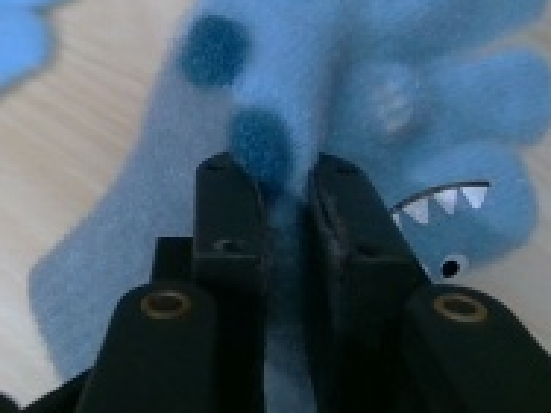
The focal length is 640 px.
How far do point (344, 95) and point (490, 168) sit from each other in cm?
2.8

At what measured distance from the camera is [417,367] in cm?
6.5

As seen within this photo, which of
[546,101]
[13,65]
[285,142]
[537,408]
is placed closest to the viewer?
[537,408]

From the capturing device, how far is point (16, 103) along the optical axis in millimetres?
202

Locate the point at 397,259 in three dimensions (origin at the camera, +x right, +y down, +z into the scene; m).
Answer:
(0.013, 0.006, 0.072)

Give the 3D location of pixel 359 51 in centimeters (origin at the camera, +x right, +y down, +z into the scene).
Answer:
(1.2, -2.3, 9.6)

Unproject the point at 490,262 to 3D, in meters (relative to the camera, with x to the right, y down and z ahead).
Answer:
(0.060, 0.015, 0.188)

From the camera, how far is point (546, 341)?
185 mm

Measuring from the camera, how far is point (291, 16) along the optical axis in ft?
0.287

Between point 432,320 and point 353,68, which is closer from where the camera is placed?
point 432,320

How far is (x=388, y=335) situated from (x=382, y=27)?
4.7cm

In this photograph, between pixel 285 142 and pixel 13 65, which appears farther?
pixel 13 65

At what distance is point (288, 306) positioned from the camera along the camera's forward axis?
91mm

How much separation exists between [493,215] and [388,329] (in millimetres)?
47

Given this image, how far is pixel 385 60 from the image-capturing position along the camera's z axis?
0.098 m

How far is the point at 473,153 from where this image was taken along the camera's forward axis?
0.106 m

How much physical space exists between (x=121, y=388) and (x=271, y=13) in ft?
0.178

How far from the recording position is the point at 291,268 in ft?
0.298

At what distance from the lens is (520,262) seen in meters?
0.188

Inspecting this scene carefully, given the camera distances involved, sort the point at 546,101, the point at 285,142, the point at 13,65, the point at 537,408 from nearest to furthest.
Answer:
the point at 537,408 → the point at 285,142 → the point at 546,101 → the point at 13,65

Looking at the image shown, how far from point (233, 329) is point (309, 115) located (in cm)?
3.2

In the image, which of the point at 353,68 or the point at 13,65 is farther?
the point at 13,65
